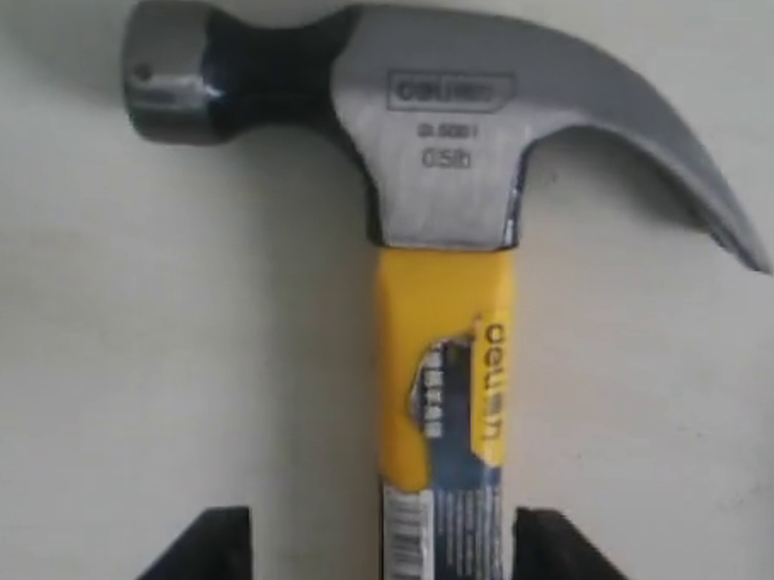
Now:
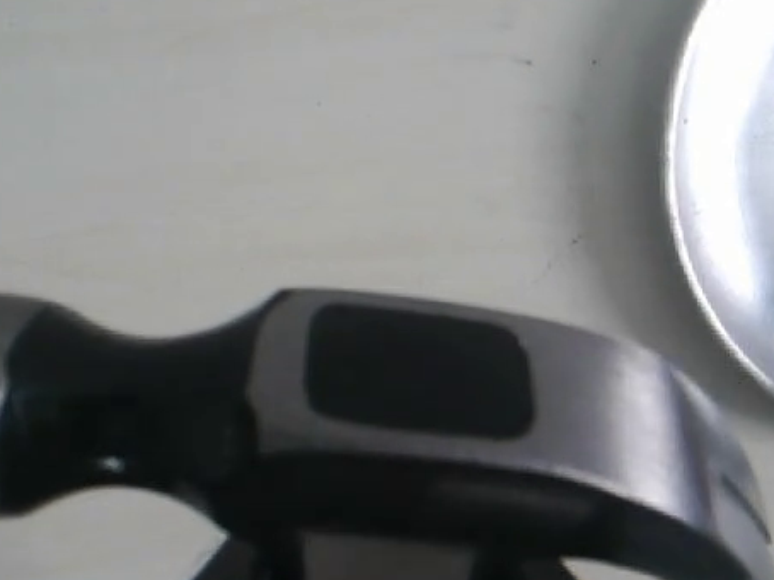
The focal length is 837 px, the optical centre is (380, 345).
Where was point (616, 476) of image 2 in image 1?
moved
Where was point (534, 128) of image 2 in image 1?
out of view
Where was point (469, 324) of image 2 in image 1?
moved
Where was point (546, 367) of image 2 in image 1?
moved
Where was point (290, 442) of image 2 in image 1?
moved
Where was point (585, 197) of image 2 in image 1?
out of view
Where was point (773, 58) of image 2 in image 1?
out of view
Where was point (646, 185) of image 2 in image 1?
out of view
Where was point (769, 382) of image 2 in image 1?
out of view
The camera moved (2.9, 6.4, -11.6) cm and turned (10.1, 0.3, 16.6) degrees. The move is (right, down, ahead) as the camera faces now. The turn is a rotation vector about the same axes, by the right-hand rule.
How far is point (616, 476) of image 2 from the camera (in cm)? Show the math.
Same point in image 1: it moved, so can't triangulate
Depth by eye ≈ 7.4 cm
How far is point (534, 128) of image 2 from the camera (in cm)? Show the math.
Same point in image 1: out of view, so can't triangulate
Depth by eye ≈ 27.9 cm
